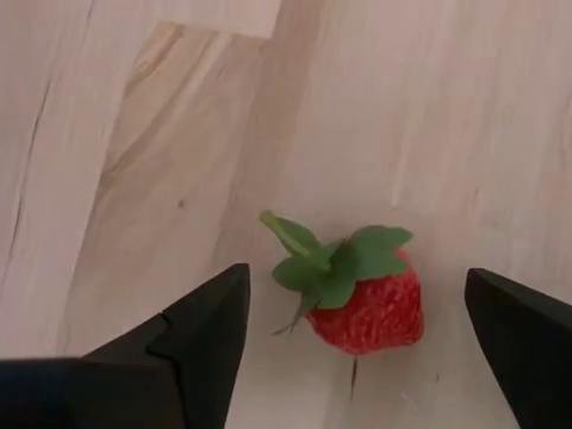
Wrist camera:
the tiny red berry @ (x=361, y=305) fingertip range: 0.016 metres
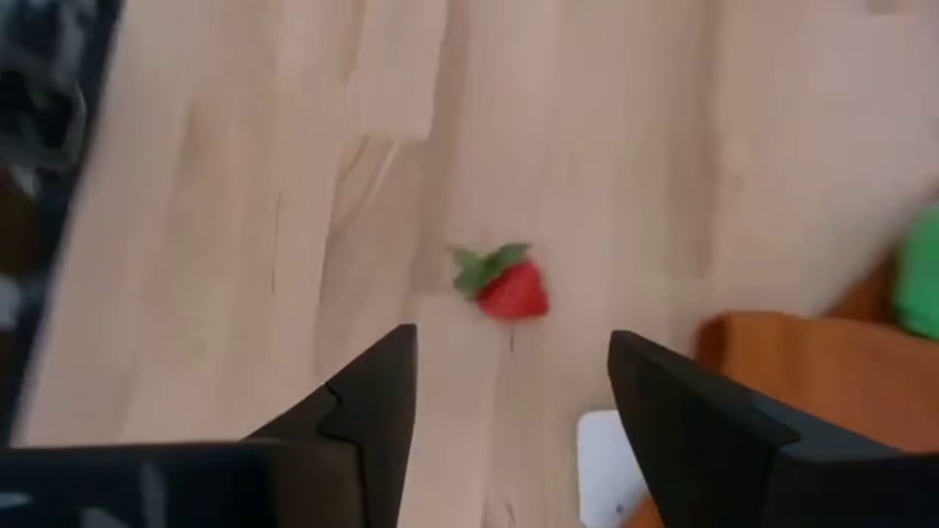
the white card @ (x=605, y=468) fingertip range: 0.132 metres
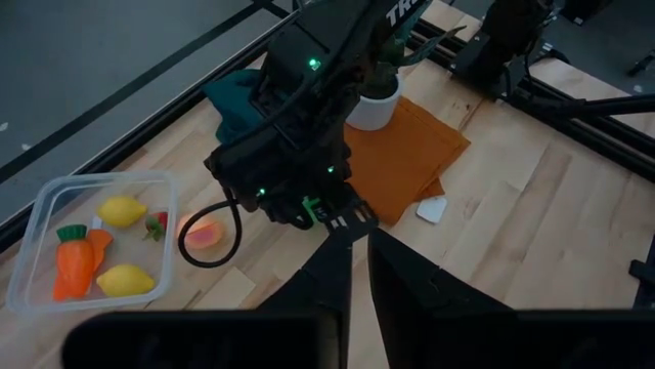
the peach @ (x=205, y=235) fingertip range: 0.375 metres
